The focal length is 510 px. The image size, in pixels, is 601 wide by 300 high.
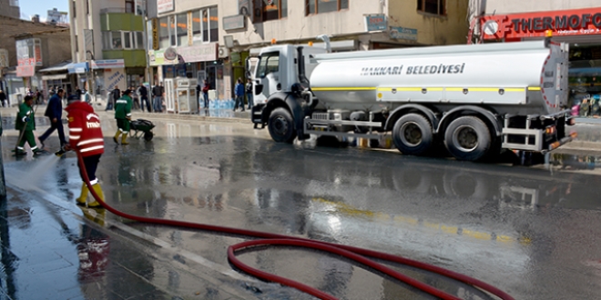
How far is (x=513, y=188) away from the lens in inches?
340

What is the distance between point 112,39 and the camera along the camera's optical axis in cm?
4541

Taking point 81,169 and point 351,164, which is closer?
point 81,169

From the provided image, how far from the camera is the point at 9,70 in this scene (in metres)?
57.8

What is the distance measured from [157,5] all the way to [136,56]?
1107 centimetres

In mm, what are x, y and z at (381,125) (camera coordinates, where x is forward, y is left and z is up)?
(12867, -2036, 633)

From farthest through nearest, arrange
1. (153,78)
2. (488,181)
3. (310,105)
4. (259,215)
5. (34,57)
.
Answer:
(34,57) > (153,78) > (310,105) > (488,181) > (259,215)

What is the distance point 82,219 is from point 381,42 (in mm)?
18410

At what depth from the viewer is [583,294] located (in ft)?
14.5

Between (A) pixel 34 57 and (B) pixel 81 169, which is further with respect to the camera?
(A) pixel 34 57

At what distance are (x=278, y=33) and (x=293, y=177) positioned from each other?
17455 millimetres

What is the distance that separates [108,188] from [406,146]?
22.4 ft

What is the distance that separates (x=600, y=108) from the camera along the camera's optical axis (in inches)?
703

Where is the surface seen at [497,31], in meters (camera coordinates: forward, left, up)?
(19.38, -7.50, 4.52)

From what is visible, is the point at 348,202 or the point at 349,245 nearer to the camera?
the point at 349,245

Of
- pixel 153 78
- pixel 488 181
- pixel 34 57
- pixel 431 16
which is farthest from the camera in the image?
pixel 34 57

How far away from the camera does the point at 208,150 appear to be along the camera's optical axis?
1397 centimetres

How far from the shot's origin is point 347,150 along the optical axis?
13.6 m

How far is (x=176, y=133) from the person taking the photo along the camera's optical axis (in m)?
19.0

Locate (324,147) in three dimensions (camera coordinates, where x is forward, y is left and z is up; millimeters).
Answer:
(14180, -672, 63)

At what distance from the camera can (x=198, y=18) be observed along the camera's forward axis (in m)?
32.1

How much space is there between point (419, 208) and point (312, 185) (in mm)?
2335

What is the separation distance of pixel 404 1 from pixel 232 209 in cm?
1769
